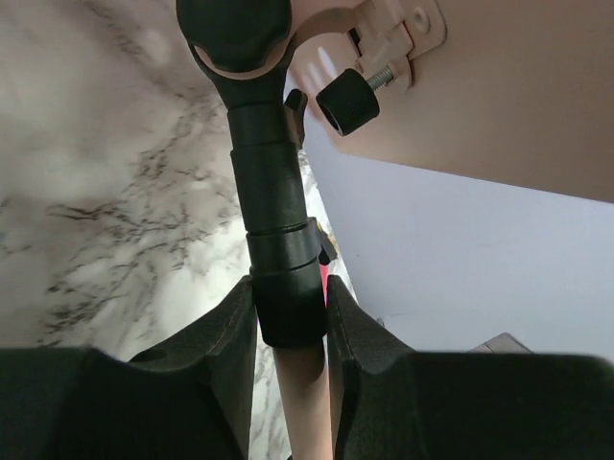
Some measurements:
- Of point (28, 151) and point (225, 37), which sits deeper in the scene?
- point (28, 151)
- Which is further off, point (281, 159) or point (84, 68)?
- point (84, 68)
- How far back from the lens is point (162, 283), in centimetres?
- about 19 cm
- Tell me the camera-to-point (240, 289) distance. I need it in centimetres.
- about 12 cm
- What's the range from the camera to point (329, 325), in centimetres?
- about 12 cm
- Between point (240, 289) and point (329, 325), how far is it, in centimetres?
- about 3 cm
